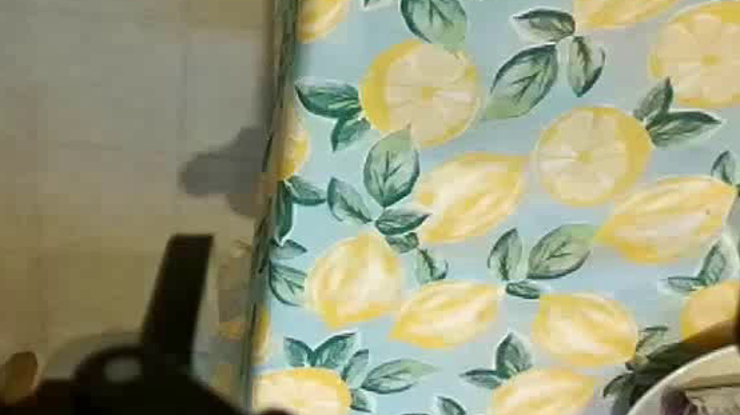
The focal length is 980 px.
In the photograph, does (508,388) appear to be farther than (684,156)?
Yes

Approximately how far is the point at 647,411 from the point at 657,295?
0.105 meters

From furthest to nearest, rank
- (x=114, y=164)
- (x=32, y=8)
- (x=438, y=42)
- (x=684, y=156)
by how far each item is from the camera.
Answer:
1. (x=114, y=164)
2. (x=32, y=8)
3. (x=684, y=156)
4. (x=438, y=42)

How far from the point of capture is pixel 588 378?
787mm

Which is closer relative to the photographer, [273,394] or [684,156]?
[684,156]

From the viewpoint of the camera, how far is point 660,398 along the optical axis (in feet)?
2.560

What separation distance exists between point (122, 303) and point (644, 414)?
1.191 m

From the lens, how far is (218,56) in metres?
1.469

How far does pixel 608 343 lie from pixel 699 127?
0.645 feet

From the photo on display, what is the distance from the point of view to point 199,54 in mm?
1464

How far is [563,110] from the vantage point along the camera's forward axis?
0.630 metres

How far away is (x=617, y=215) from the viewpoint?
689 millimetres

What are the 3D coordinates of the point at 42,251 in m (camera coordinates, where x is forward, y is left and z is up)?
(1.681, 0.573, -0.077)

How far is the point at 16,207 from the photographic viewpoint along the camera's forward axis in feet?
5.312

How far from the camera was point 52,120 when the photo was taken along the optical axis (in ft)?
4.988

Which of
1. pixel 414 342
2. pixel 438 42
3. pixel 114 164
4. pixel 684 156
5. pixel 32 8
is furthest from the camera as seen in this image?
pixel 114 164

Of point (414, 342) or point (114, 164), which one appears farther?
point (114, 164)

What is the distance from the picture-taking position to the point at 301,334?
0.741m

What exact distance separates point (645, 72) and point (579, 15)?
63 mm

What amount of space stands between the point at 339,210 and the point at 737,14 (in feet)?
0.910

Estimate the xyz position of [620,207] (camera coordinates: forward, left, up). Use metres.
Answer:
(0.684, -0.170, 0.001)

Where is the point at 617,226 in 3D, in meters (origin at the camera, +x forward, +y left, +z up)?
(0.694, -0.170, -0.012)

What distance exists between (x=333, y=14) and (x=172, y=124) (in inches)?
39.64
